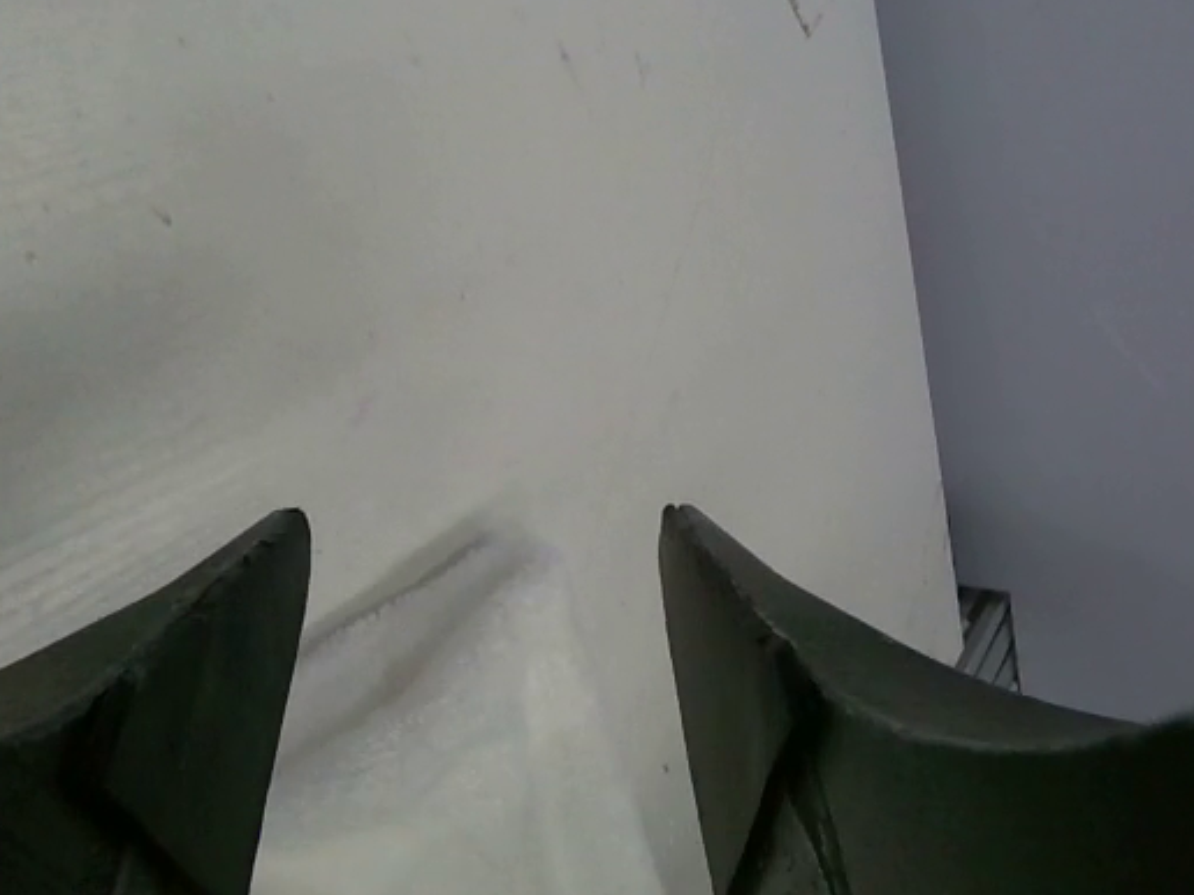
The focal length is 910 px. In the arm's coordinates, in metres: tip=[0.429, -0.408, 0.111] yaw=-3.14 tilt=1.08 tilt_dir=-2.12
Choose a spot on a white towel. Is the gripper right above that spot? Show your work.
White towel: pixel (446, 777)
Going straight down, the gripper lands at: (212, 471)
Gap right in the image ≈ 0.076 m
Gap up in the image ≈ -0.098 m
Image right, in the arm's axes = (cos(yaw), sin(yaw)) = (cos(-3.14), sin(-3.14)) = (-1.000, -0.002)
Image up, in the arm's axes = (-sin(yaw), cos(yaw)) = (0.002, -1.000)
Move = gap right · image right + gap up · image up = 0.076 · (-1.000, -0.002) + (-0.098) · (0.002, -1.000) = (-0.076, 0.098) m
Target = tip + move = (0.429, -0.408) + (-0.076, 0.098) = (0.353, -0.310) m
Length of the move = √((-0.076)² + 0.098²) = 0.124 m
Lined up (within 0.02 m)? 0.124 ≥ 0.02, so no
